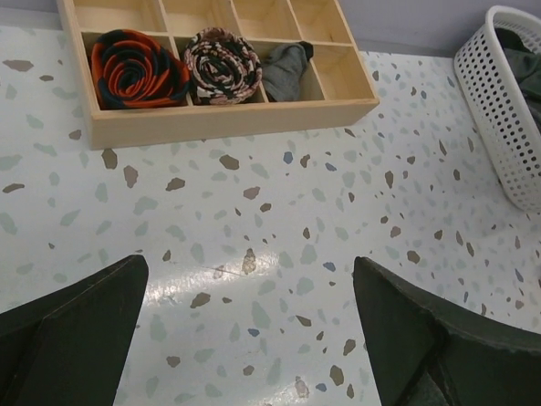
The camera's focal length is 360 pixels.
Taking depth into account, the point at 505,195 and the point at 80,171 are 60 centimeters apart.
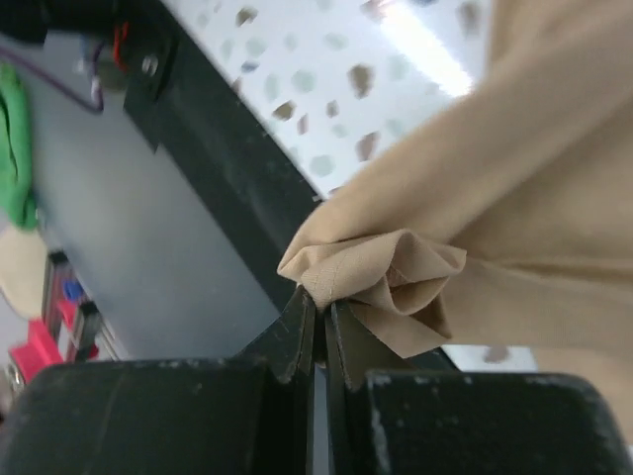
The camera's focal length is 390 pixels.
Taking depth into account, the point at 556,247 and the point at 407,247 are 10 centimeters apart.
